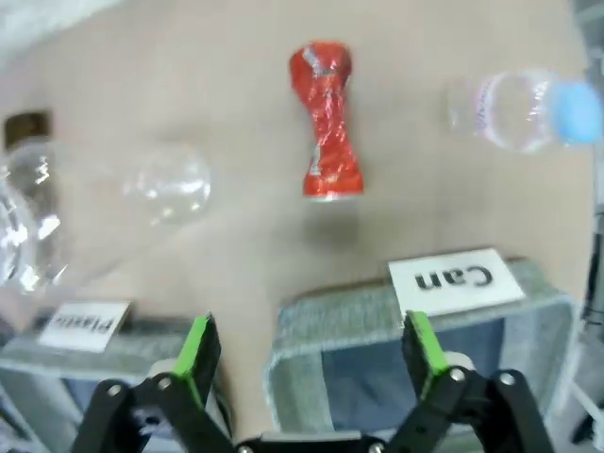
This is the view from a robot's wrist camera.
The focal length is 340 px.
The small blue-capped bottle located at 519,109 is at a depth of 0.158 m.
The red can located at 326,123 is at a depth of 0.250 m.
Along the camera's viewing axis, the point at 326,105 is 0.246 m out.
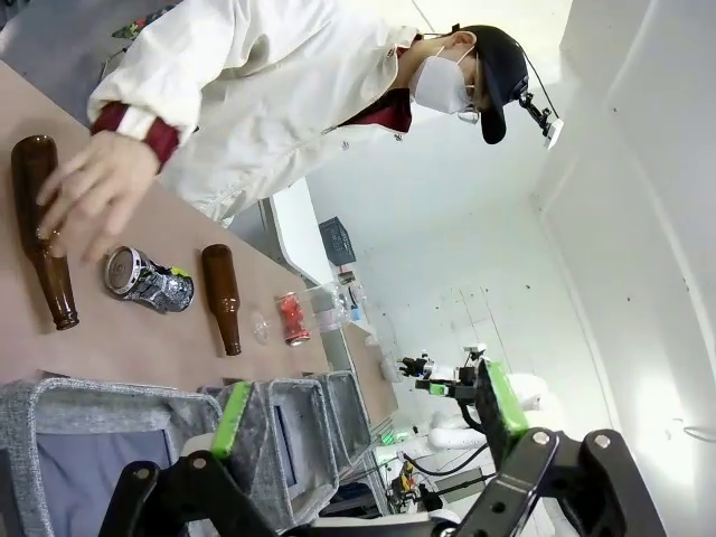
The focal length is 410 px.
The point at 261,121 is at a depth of 0.668 m.
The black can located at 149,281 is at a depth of 0.451 m.
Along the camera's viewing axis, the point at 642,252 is 2.092 m out.
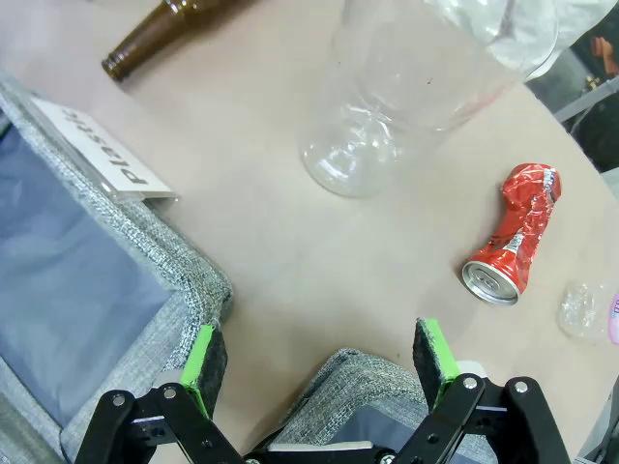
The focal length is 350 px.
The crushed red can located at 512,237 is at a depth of 0.244 m.
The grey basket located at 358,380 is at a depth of 0.179 m.
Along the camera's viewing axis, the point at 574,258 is 0.302 m out.
